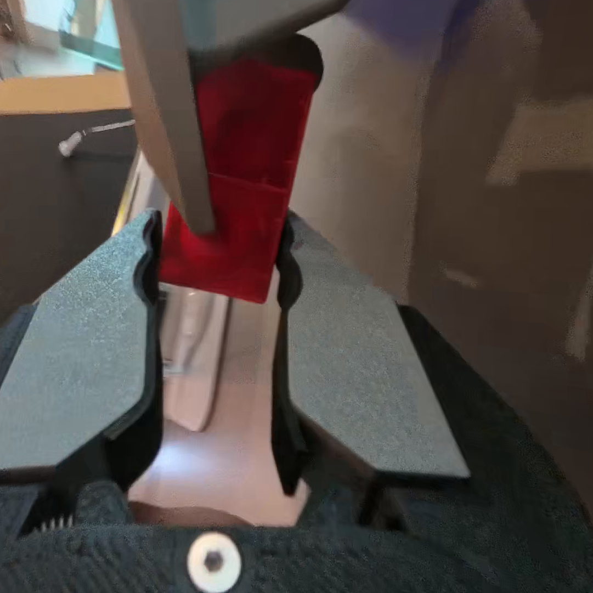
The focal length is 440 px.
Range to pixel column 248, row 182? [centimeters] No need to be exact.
11 centimeters.
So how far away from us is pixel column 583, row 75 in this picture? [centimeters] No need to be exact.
12 centimeters.
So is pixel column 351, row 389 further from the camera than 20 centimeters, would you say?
No.
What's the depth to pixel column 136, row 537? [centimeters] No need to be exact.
5 centimeters.
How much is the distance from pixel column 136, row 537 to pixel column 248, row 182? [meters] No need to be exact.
0.09 meters.
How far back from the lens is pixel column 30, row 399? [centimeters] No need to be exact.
7 centimeters.
